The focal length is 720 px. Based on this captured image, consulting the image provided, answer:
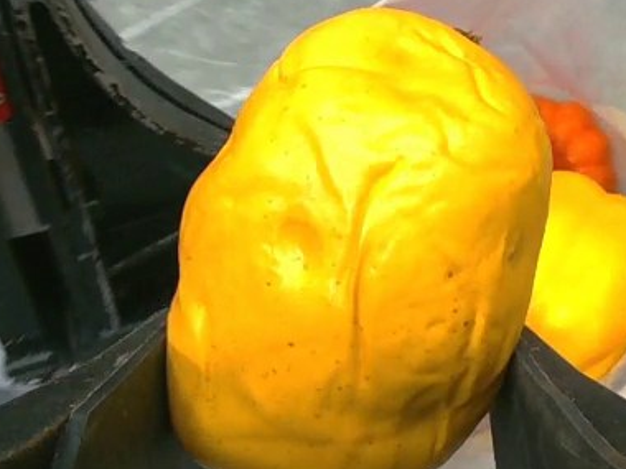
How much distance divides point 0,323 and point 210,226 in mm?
81

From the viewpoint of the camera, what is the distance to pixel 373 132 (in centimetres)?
10.2

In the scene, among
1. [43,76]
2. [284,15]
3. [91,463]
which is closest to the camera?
[91,463]

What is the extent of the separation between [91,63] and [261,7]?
13.58 inches

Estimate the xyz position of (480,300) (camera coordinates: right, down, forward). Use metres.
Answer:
(0.025, 0.010, 0.104)

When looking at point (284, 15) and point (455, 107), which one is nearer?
point (455, 107)

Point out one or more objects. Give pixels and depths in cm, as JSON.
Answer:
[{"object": "wrinkled yellow fruit", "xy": [359, 249], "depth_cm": 10.0}]

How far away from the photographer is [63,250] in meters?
0.169

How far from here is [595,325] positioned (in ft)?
0.784

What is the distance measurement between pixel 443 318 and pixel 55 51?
0.099 metres

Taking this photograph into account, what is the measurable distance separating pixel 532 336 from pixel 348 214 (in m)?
0.046

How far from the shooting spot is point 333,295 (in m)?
0.101

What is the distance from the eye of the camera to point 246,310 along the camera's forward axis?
0.106 metres

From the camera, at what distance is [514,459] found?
0.376ft

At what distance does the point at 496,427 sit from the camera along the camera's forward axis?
0.134 meters

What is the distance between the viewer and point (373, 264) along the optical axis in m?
0.100

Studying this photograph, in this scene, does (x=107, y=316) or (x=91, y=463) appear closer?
(x=91, y=463)

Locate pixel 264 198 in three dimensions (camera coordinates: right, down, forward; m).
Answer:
(-0.007, -0.005, 0.105)
